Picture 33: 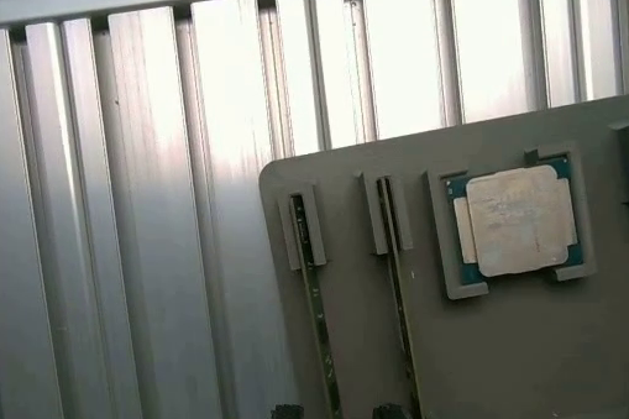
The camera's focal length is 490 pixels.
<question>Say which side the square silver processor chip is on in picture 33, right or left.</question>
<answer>right</answer>
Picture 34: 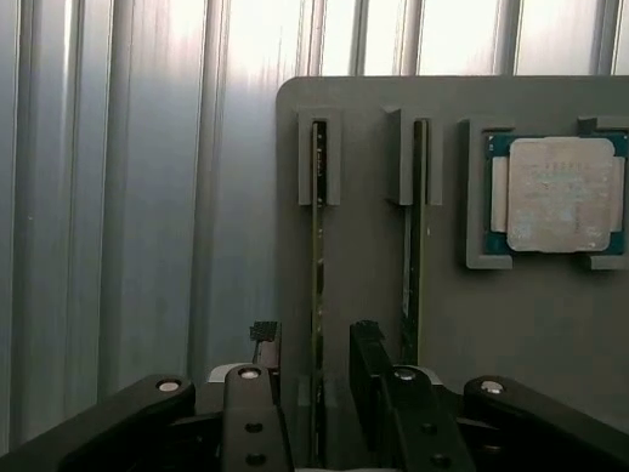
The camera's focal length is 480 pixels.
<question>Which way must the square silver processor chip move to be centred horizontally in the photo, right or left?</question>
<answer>left</answer>
